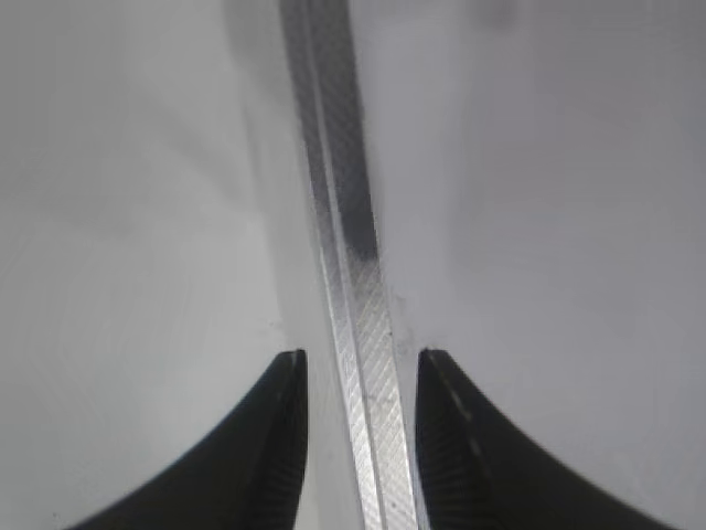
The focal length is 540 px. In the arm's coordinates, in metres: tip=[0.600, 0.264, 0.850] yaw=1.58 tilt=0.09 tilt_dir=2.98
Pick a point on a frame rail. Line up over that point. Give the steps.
Frame rail: pixel (353, 331)
Spot straight below the gripper: (360, 319)
Offset right in the image: about -0.002 m
Offset up in the image: about -0.004 m
Image right, in the arm's axes = (cos(yaw), sin(yaw)) = (cos(1.58), sin(1.58)) = (-0.009, 1.000)
Image up, in the arm's axes = (-sin(yaw), cos(yaw)) = (-1.000, -0.009)
Move = offset right * image right + offset up * image up = -0.002 * (-0.009, 1.000) + (-0.004) * (-1.000, -0.009) = (0.004, -0.002) m
Target = tip + move = (0.600, 0.264) + (0.004, -0.002) = (0.604, 0.262) m
Distance to move = sqrt(0.004^2 + (-0.002)^2) = 0.004 m
Lined up before moving (within 0.02 m)? 0.004 < 0.02, so yes
